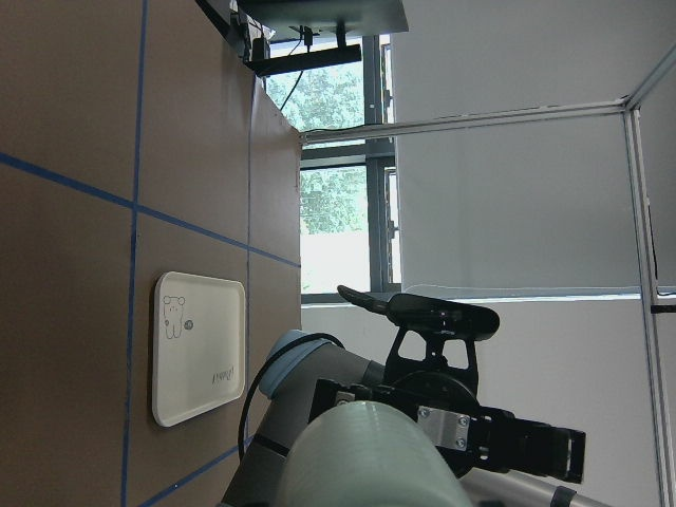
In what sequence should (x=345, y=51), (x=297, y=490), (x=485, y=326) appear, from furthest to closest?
(x=345, y=51), (x=485, y=326), (x=297, y=490)

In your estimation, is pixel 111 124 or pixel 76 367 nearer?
pixel 76 367

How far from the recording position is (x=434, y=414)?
29.4cm

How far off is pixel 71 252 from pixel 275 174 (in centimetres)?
73.3

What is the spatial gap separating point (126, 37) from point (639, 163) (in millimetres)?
1214

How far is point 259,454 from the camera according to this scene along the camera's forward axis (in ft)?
1.453

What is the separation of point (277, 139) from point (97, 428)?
0.854 meters

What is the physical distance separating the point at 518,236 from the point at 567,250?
23.1cm

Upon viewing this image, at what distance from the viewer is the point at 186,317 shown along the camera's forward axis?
0.770 metres

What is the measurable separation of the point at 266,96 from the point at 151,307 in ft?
2.266

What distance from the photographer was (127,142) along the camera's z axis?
2.122ft

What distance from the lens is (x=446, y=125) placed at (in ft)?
4.510

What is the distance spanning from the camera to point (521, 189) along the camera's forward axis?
2368 mm

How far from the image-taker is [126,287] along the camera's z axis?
0.634 meters

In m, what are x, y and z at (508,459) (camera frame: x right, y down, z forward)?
(0.099, 0.119, 0.284)

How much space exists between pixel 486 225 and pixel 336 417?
2.359 metres

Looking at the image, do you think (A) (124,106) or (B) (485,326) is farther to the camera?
(A) (124,106)

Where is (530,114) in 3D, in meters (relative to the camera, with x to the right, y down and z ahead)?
(0.523, -0.383, 1.330)

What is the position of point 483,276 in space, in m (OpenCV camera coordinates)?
(0.705, 0.100, 2.383)

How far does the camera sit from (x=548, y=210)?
7.645 feet

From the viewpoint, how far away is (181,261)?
769mm

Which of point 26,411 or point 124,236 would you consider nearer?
point 26,411

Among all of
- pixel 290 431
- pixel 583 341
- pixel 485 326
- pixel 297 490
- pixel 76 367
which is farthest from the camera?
pixel 583 341
